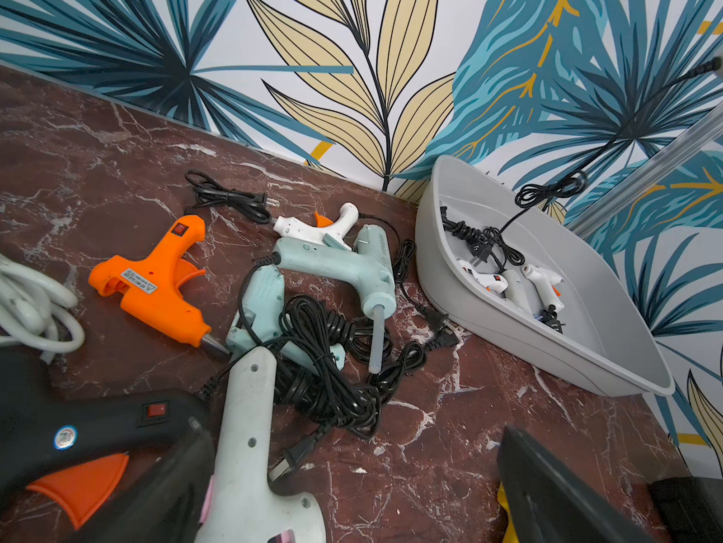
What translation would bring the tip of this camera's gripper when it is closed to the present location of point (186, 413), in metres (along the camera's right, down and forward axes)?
(-0.122, 0.044, 0.117)

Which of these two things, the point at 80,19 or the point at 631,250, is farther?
the point at 631,250

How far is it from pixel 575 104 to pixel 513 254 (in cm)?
27.0

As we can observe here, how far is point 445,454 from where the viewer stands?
0.331 metres

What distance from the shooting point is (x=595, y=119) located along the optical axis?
57.5cm

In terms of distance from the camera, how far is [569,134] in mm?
591

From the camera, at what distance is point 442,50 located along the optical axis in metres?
0.442

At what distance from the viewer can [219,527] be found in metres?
0.185

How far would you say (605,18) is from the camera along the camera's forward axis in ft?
1.471

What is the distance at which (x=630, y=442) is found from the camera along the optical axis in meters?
0.502

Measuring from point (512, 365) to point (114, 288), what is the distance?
0.504 meters

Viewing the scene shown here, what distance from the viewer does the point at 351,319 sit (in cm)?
37.0

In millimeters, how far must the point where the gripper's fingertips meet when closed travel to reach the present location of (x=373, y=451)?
229

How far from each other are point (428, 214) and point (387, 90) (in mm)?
192

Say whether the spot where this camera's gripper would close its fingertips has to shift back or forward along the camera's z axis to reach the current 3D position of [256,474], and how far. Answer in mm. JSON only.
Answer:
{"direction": "forward", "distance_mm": 114}

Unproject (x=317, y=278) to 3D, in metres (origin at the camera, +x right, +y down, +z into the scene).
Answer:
(-0.056, 0.008, 0.379)

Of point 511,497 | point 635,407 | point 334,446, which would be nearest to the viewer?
point 511,497

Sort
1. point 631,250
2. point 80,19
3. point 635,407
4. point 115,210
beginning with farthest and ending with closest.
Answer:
point 631,250 > point 635,407 > point 80,19 > point 115,210

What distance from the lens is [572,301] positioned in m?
0.670

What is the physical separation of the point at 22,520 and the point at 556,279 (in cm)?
79.4

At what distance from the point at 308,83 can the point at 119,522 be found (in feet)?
1.595

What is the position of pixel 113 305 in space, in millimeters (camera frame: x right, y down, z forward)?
(-214, 27, 256)

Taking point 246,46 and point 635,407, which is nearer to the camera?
point 246,46

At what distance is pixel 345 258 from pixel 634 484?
1.720ft

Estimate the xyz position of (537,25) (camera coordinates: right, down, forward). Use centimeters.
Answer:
(25.1, -33.0, 43.9)

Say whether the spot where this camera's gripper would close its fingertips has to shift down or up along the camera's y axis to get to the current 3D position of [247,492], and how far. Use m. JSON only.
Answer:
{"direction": "down", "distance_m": 0.088}

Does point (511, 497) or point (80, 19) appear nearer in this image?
point (511, 497)
